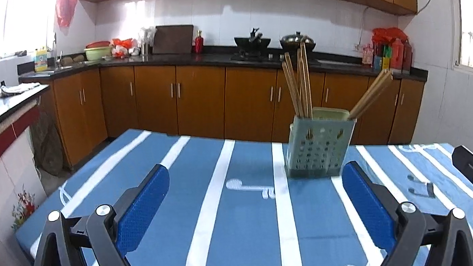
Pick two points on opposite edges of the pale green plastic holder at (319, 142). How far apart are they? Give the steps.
Real span ~ 15.6 cm
Opposite edges: (315, 177), (325, 107)
Span in the image = sqrt((325 - 315)**2 + (177 - 107)**2) = 71 px
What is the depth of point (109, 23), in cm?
182.7
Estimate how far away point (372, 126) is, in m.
1.681
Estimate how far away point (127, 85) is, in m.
1.471
